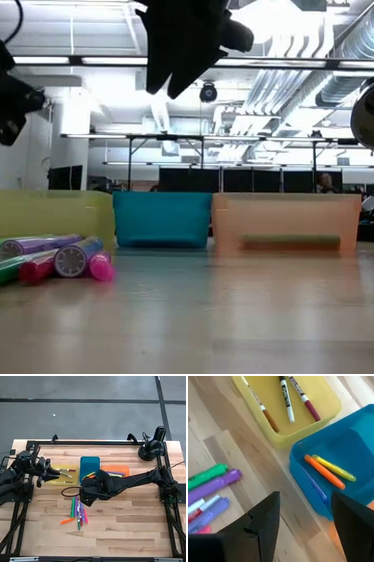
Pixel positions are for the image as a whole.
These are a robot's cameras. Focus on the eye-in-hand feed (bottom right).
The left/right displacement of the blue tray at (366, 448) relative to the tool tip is 13.8cm right.
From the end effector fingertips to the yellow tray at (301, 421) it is 24.0cm.
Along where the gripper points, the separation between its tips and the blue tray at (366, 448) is 23.5cm.
